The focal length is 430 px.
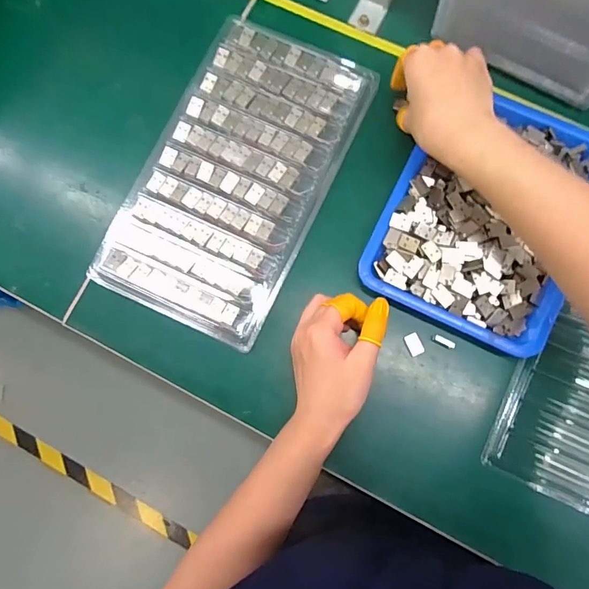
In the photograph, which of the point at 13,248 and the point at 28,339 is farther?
the point at 28,339

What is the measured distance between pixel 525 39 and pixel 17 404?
1367 mm

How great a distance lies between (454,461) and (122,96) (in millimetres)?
493

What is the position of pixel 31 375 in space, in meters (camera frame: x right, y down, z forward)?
(-0.714, 0.224, 1.187)

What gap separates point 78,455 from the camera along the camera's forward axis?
3.689 ft

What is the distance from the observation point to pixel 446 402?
0.376 meters

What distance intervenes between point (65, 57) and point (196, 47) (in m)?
0.139

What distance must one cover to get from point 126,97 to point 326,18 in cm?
22.3

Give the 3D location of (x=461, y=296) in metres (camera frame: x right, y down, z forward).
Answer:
(0.143, 0.003, 0.360)

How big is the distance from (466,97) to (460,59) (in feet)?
0.125

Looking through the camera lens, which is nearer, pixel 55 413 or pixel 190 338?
pixel 190 338

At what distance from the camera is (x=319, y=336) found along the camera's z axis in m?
0.331

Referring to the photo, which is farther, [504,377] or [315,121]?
[315,121]

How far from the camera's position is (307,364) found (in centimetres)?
33.9

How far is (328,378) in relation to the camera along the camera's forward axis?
32.9cm

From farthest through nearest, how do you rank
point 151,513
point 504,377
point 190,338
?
point 151,513, point 190,338, point 504,377

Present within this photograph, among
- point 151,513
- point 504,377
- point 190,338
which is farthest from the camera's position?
point 151,513

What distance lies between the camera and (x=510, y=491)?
35.3cm

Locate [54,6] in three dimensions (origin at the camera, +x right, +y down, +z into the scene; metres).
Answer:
(-0.255, -0.305, 0.492)

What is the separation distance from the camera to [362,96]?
42.4cm

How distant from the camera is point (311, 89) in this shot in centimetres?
42.6

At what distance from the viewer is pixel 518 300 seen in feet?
1.210

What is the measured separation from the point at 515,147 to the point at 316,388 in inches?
8.91
